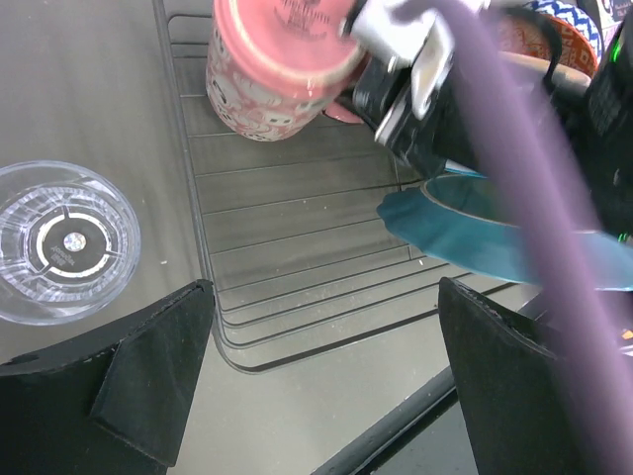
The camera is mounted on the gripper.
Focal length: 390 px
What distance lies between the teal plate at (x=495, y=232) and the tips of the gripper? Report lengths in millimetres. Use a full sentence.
The gap between the jaw tips and the teal plate at (x=495, y=232) is about 153 millimeters.

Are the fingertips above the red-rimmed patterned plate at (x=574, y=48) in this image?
No.

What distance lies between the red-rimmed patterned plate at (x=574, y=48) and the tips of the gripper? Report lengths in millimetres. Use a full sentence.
The gap between the jaw tips and the red-rimmed patterned plate at (x=574, y=48) is about 323 millimeters.

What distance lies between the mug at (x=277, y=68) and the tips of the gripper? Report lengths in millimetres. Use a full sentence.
The gap between the jaw tips and the mug at (x=277, y=68) is about 117 millimeters.

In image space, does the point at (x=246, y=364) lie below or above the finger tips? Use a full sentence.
In the picture, the point at (x=246, y=364) is below the finger tips.

